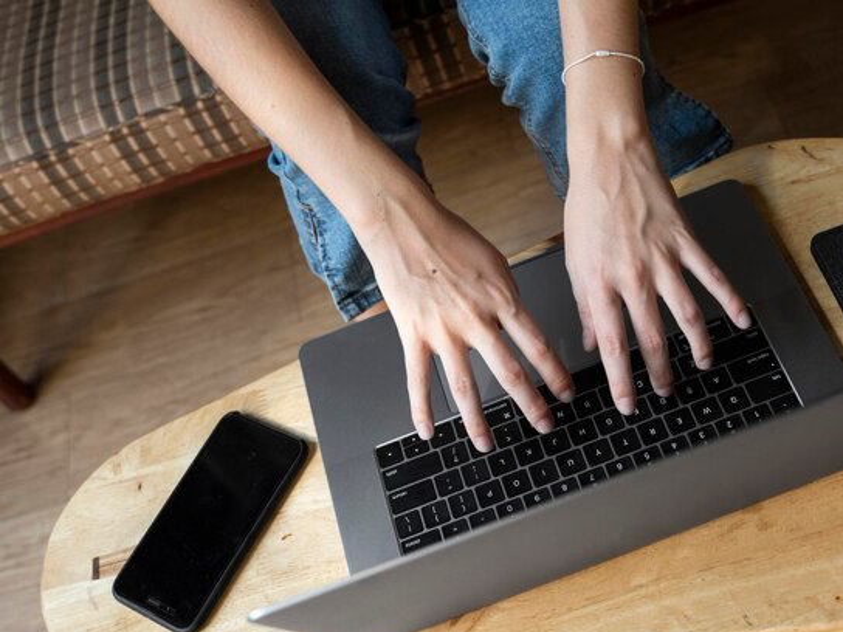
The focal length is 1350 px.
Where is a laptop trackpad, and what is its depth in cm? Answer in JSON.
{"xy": [549, 318], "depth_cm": 91.7}
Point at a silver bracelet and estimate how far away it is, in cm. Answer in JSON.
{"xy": [602, 56], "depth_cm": 88.7}
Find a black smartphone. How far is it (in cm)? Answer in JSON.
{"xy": [209, 522], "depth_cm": 91.6}
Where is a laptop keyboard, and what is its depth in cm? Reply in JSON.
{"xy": [577, 437], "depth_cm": 86.5}
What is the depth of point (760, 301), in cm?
88.5
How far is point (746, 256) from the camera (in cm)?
90.4
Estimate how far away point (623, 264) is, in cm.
84.1
